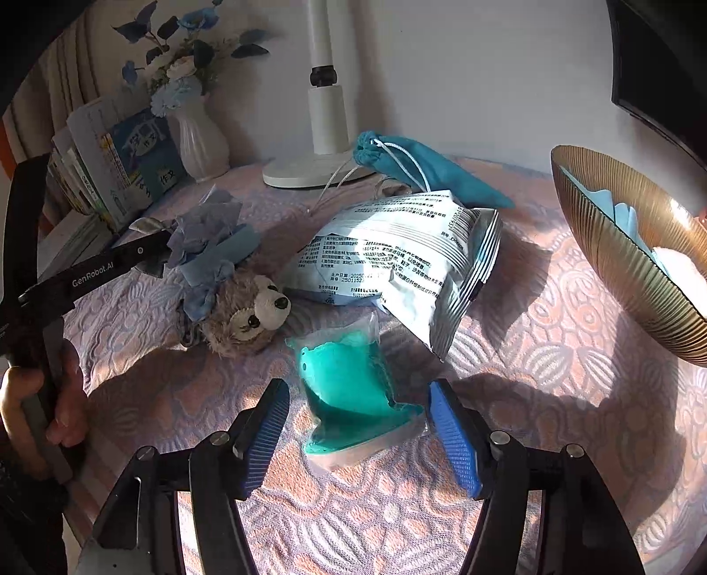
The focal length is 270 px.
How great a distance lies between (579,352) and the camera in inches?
4.95

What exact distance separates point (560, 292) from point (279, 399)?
19.1cm

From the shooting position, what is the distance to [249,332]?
0.142 m

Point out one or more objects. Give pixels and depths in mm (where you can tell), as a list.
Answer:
- teal drawstring bag (424, 173): 171 mm
- gold ribbed bowl (628, 261)
- white printed packet (398, 257): 119 mm

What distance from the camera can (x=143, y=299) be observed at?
0.206 metres

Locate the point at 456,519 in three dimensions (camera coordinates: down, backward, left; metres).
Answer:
(0.090, -0.088, -0.044)

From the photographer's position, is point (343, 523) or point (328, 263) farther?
point (328, 263)

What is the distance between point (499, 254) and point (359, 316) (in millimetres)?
120

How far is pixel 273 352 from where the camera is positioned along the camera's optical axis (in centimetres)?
15.5

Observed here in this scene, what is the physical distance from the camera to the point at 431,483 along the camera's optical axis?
0.101 metres

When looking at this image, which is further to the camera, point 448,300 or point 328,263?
point 328,263

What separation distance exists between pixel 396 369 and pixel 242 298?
91mm

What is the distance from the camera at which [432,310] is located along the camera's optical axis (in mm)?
113

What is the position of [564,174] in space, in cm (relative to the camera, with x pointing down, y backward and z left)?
(-9.5, -12.8, -14.2)

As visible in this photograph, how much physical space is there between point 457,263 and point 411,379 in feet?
0.204

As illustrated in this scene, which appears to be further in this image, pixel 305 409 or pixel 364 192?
pixel 364 192

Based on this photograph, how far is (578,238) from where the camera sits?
14.3cm

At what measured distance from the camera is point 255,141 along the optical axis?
1.351 ft
